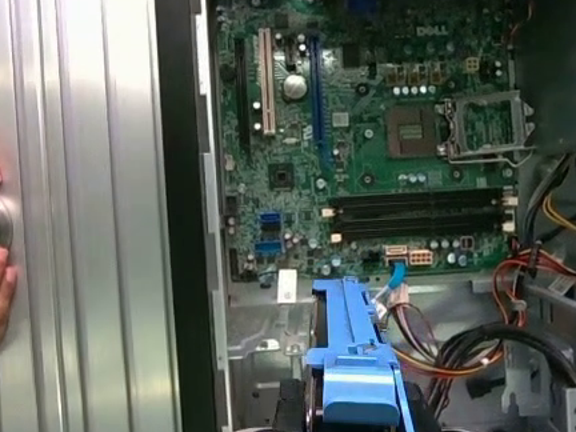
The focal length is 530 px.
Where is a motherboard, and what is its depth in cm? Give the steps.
Pixel: (374, 130)
Opposite edges: (370, 16), (376, 273)
Size in pixels = √((376 − 370)² + (273 − 16)²) = 257 px
Actual size ≈ 21.4 cm
Depth = focal length × actual size ÷ size in pixels = 530 × 21.4 ÷ 257 = 44.1 cm
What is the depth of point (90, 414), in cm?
46.1
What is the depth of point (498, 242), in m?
0.44
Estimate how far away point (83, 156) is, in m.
0.46
